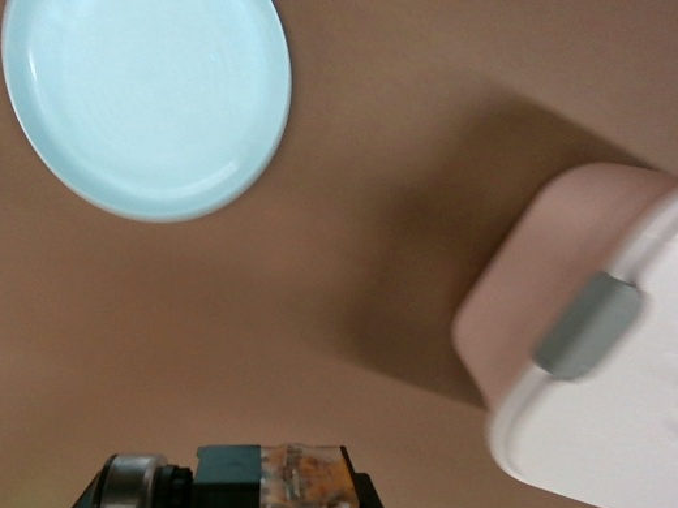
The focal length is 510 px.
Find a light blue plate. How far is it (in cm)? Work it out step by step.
Pixel: (151, 103)
Edge pixels: (14, 110), (287, 110)
Apparent size = 287 - 14 = 273 px
True size ~ 18.4 cm
Distance from the camera = focal length * true size / apparent size = 510 * 18.4 / 273 = 34.4 cm
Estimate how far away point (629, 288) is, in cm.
27.8
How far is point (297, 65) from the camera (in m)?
0.35
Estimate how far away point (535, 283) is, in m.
0.36
